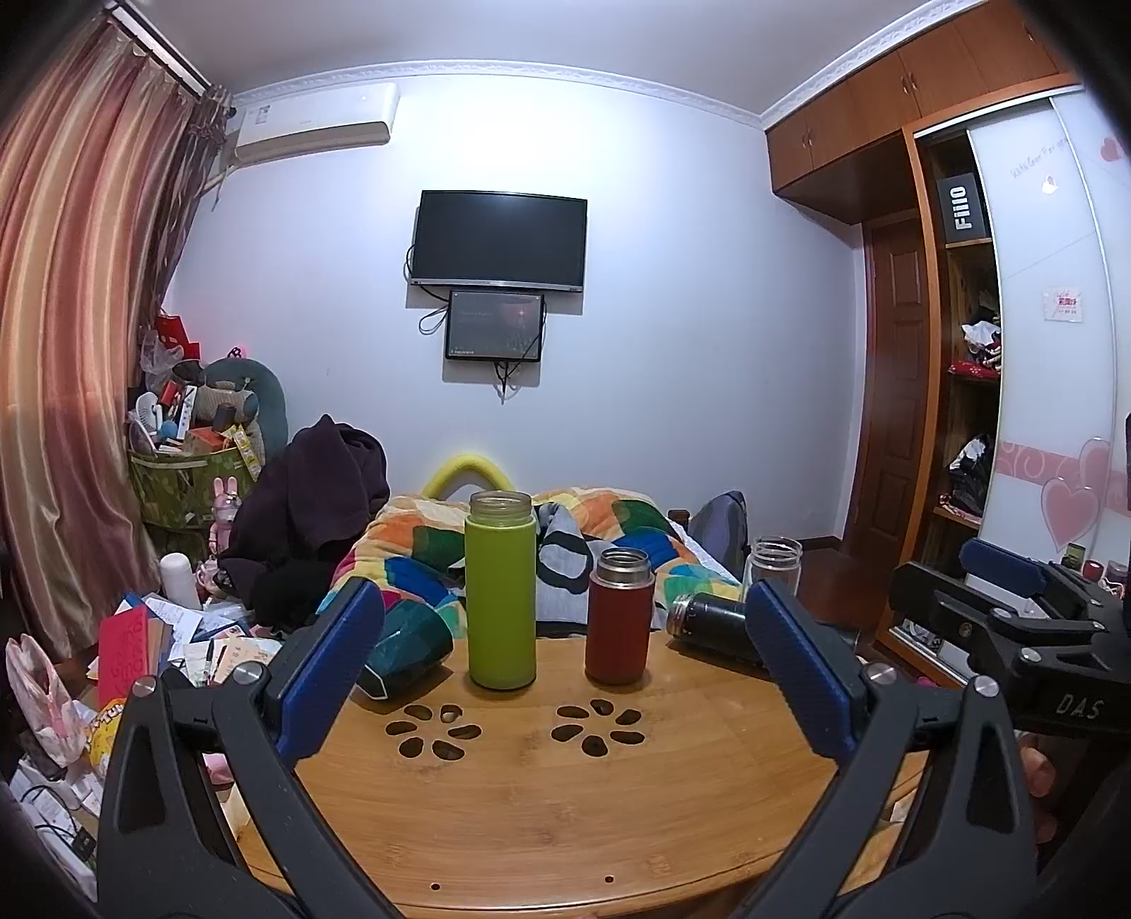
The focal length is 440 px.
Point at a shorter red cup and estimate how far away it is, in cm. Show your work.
Pixel: (620, 618)
Opposite edges: (587, 615), (652, 619)
Apparent size = √((652 - 587)² + (619 - 615)²) = 65 px
Actual size ≈ 6.0 cm
Depth = focal length · actual size / apparent size = 440 · 6.0 / 65 = 40.6 cm
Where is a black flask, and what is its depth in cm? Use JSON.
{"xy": [714, 625], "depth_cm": 41.6}
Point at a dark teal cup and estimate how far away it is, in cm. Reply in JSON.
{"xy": [406, 647], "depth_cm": 33.8}
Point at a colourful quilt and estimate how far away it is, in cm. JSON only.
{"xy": [615, 523], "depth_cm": 108.8}
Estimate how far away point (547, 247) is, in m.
1.738
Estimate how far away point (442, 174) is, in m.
1.637
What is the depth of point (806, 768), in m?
0.235
